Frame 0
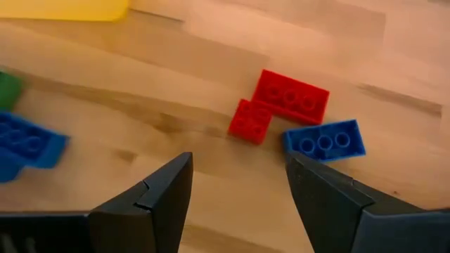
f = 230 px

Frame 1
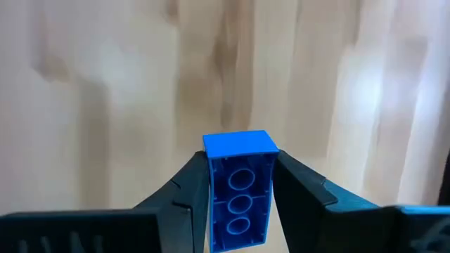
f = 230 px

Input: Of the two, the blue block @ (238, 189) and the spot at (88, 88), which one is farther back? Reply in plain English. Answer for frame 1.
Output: That's the spot at (88, 88).
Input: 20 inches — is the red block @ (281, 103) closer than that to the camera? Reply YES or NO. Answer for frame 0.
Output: YES
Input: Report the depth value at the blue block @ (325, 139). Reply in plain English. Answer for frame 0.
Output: Close to 7.9 inches.
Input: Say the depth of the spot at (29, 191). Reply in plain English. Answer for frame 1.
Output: Maybe 6.3 inches.
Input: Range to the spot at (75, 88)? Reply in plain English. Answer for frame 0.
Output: It's 9.2 inches away.
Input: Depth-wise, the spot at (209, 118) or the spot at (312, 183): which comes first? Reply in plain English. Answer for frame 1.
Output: The spot at (312, 183), it seems.
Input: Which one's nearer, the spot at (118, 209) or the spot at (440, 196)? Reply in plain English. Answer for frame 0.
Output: The spot at (118, 209), it seems.
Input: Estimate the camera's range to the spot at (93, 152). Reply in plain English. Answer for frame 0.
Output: 8.7 inches.
